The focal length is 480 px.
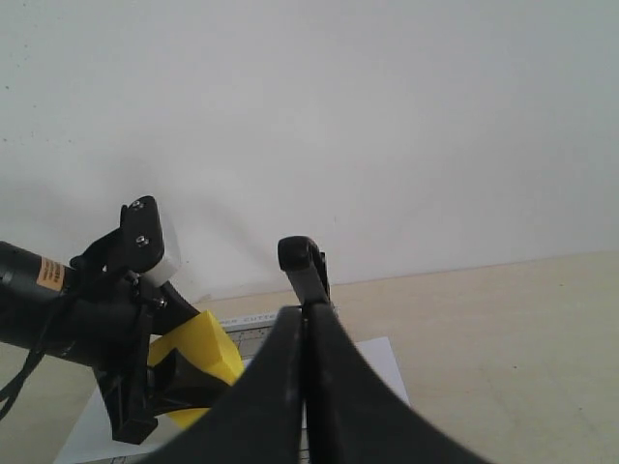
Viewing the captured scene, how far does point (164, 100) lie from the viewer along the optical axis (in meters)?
0.614

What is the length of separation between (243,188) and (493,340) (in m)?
0.360

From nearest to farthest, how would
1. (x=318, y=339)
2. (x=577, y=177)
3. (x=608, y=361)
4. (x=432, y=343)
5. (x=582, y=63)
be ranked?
1. (x=318, y=339)
2. (x=608, y=361)
3. (x=432, y=343)
4. (x=582, y=63)
5. (x=577, y=177)

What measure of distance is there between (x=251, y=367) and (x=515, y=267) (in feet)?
2.091

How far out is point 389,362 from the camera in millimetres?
504

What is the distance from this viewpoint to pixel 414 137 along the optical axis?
0.612m

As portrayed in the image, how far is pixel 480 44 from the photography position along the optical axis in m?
0.571

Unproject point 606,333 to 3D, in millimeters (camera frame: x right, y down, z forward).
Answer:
(303, 124, 488)

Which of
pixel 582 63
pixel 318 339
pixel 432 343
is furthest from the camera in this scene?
pixel 582 63

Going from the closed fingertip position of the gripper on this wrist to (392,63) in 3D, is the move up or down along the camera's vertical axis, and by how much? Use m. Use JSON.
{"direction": "up", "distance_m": 0.213}

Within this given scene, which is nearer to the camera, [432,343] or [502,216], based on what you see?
[432,343]

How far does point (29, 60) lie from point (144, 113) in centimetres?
15.4

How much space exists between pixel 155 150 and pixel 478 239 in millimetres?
453

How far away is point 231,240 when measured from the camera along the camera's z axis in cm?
67.7

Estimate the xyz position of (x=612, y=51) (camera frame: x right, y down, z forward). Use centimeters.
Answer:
(35.8, -18.8, 56.5)

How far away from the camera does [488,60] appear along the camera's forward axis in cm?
57.6

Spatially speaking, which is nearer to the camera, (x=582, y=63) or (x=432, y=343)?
(x=432, y=343)

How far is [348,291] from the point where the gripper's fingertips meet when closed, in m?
0.555

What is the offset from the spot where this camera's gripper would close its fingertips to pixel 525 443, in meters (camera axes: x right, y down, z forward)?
(0.172, 0.151, 0.259)

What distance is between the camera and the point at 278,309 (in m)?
0.650

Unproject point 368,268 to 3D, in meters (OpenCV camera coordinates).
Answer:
(0.087, 0.081, 0.679)

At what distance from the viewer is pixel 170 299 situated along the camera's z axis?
1.123 ft

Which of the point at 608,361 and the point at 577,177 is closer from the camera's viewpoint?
the point at 608,361

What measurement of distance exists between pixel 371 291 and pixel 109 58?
0.454m

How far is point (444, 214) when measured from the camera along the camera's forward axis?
64.6 centimetres

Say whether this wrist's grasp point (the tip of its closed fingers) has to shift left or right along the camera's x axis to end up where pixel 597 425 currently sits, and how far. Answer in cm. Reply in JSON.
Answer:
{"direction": "right", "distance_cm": 23.1}

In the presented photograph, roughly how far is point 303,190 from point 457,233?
0.721 feet
